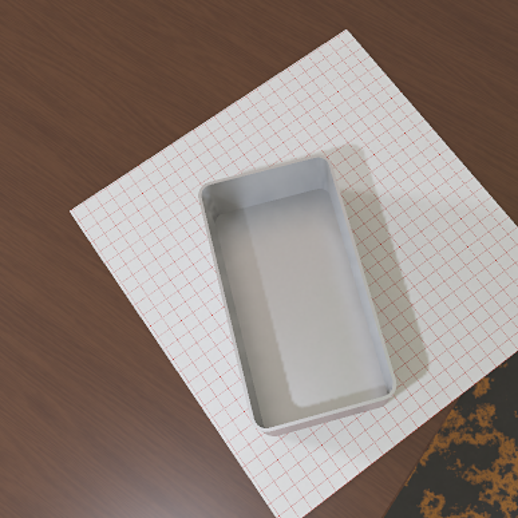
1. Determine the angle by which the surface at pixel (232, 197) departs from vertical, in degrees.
0
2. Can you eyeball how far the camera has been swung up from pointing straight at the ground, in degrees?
17
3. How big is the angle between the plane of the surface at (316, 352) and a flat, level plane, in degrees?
0
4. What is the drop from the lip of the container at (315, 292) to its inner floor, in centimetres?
7
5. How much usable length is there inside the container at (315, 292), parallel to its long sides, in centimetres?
21
